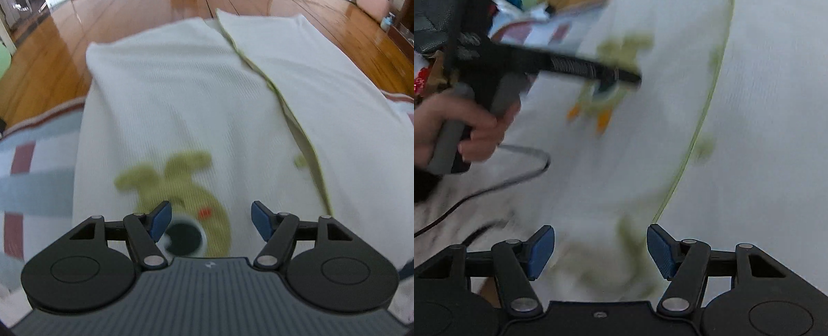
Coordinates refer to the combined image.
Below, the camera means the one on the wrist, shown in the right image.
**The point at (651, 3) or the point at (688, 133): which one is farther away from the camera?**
The point at (651, 3)

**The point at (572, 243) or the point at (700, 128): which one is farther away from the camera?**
The point at (572, 243)

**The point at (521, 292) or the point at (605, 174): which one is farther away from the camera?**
The point at (605, 174)

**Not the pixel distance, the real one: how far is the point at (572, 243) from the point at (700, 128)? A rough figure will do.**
Approx. 16 centimeters

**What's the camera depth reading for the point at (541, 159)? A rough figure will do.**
Approx. 32 centimeters

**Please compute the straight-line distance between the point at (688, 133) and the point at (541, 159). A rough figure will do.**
Approx. 19 centimeters

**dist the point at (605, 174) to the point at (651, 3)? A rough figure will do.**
Approx. 25 centimeters

